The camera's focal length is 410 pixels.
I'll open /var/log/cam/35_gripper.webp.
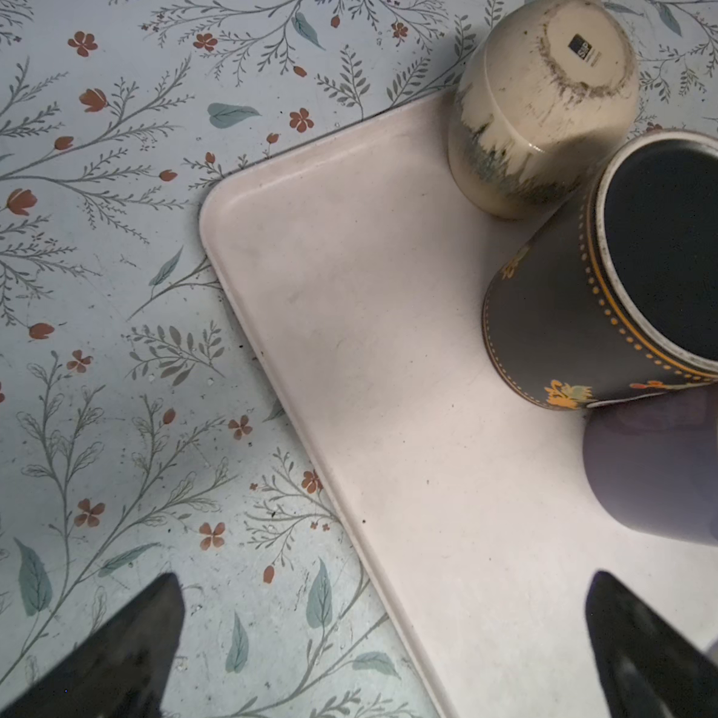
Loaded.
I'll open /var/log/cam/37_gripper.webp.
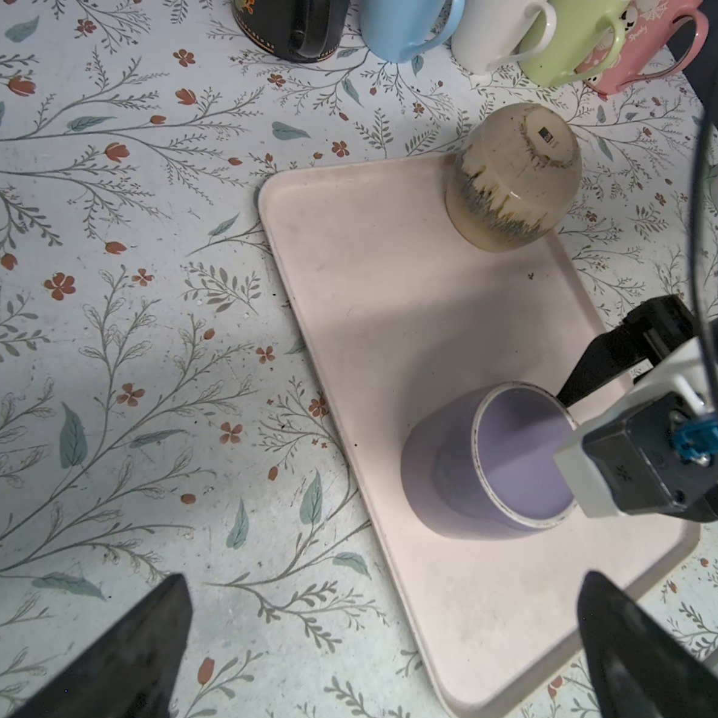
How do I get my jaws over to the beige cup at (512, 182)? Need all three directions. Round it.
4 inches to the right, 2 inches up, 11 inches forward

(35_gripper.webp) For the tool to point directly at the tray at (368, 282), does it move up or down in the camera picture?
Up

